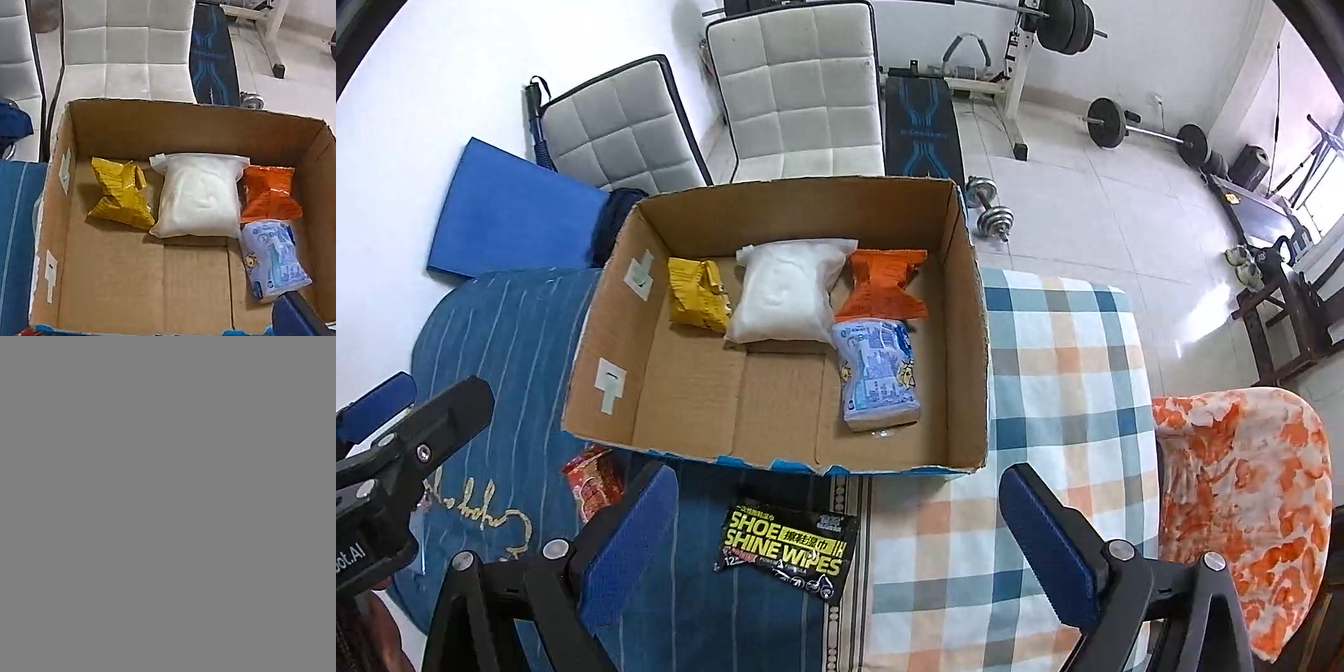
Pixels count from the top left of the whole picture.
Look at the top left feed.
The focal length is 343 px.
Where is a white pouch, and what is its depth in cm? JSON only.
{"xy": [198, 196], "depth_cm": 37.9}
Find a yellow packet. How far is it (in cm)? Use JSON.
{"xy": [117, 193], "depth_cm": 37.4}
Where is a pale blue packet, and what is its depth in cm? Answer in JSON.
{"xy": [274, 260], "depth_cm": 35.2}
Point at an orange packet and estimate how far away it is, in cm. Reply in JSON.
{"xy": [268, 193], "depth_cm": 38.7}
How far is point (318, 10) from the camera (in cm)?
180.7
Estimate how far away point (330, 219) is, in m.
0.362
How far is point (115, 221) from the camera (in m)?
0.415
